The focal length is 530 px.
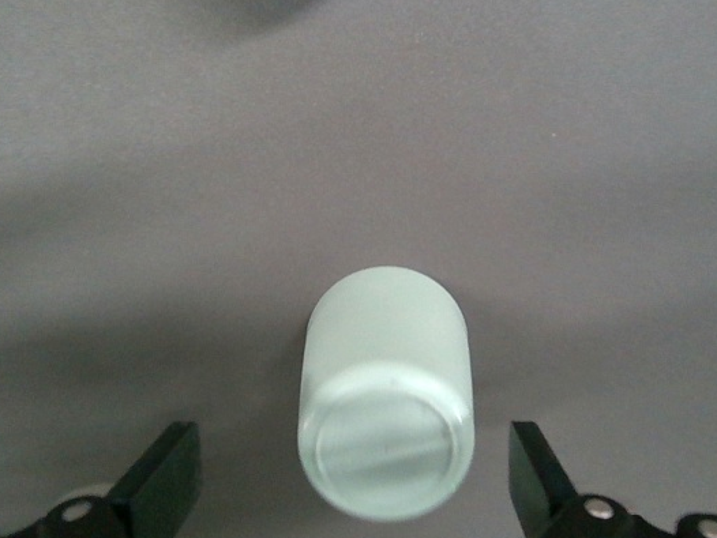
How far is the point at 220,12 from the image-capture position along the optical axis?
212 millimetres

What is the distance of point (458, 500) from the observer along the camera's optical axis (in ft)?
0.874

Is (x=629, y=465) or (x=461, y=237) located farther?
(x=629, y=465)

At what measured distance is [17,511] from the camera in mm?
273

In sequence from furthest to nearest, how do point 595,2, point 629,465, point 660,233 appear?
point 629,465 → point 660,233 → point 595,2

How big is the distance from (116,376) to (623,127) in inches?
10.05

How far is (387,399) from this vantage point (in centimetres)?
16.1

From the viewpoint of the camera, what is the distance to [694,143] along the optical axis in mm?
219

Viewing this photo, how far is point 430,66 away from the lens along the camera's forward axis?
215 millimetres

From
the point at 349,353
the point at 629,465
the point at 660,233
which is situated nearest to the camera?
the point at 349,353

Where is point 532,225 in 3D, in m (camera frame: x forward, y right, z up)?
(0.231, 0.077, 0.019)

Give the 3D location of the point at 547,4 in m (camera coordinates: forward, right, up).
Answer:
(0.207, 0.077, 0.107)

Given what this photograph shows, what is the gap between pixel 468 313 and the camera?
242 millimetres

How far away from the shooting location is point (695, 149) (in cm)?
22.0

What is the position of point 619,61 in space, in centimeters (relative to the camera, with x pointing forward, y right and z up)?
(21.2, 10.9, 8.6)

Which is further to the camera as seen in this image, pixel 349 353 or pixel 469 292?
pixel 469 292

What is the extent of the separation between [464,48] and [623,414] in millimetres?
188

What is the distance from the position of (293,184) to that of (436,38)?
8.5 cm

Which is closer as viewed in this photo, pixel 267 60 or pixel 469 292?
pixel 267 60

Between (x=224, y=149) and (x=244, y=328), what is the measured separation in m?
0.081

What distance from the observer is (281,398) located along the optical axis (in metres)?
0.254

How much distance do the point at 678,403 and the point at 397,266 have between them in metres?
0.154

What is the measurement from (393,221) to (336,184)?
3.0 cm
